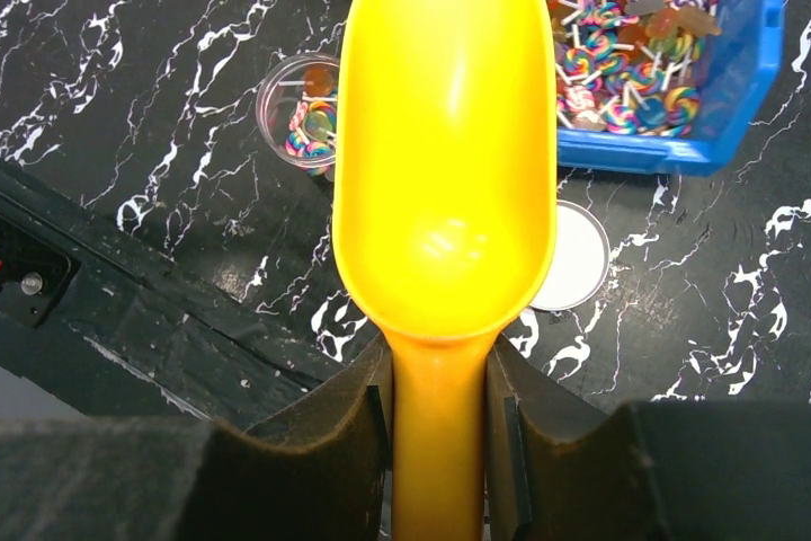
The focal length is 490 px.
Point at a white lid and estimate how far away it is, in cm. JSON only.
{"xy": [581, 253], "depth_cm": 37.8}
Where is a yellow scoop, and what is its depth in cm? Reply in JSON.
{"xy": [445, 174], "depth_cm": 14.6}
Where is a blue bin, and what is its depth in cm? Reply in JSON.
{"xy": [740, 59], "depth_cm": 29.5}
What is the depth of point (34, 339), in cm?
42.6
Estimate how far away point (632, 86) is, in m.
0.360
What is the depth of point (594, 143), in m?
0.337
